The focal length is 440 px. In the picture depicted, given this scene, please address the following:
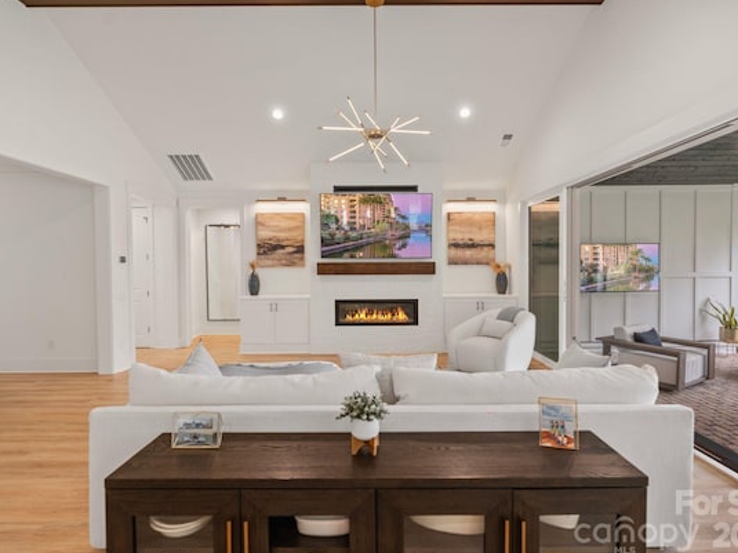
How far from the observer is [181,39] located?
479 cm

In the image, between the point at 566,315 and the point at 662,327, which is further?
the point at 662,327

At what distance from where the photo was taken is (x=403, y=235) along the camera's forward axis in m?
6.59

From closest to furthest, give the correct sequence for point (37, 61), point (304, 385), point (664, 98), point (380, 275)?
point (304, 385) < point (664, 98) < point (37, 61) < point (380, 275)

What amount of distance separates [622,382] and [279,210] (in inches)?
239

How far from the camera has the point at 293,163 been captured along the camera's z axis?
6.70m

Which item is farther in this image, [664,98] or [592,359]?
[664,98]

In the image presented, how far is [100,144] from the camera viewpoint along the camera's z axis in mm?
5434

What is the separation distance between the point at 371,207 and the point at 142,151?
3.34m

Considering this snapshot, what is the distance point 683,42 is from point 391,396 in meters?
3.13

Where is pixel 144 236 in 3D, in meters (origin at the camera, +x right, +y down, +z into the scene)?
(-3.66, -0.65, 7.29)

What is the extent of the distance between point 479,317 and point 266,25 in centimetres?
407

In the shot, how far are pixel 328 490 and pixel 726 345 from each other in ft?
24.6

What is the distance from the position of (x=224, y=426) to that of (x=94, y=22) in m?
4.71

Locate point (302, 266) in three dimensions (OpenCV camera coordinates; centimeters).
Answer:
(-109, -16, 738)

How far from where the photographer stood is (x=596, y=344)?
6.94m

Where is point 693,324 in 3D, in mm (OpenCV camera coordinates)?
(5131, 763, 6921)

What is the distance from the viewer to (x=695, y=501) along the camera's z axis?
253 cm

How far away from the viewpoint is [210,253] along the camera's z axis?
336 inches

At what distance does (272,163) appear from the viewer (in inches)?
265

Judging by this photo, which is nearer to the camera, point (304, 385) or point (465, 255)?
point (304, 385)

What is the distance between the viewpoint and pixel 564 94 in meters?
5.04

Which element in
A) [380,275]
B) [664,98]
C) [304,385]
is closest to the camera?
[304,385]
